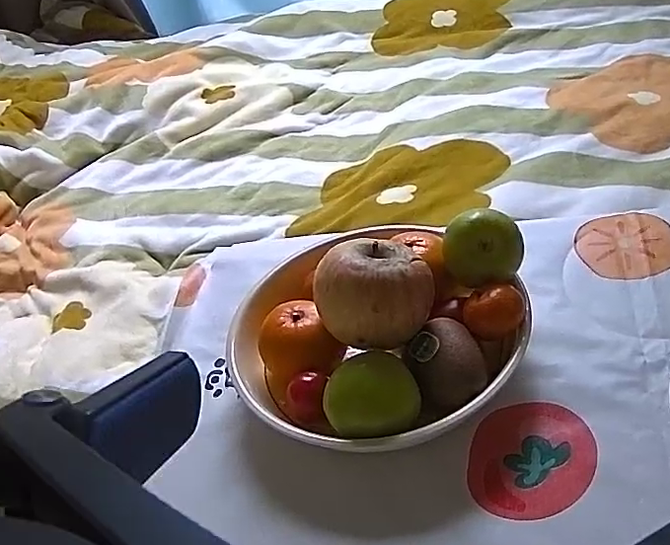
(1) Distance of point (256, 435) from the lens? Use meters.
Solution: 0.463 meters
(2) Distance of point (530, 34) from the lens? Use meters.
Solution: 1.201 meters
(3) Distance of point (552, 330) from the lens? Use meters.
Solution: 0.479 meters
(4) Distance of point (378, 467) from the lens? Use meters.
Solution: 0.428 meters
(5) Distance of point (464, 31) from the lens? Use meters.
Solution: 1.263 meters
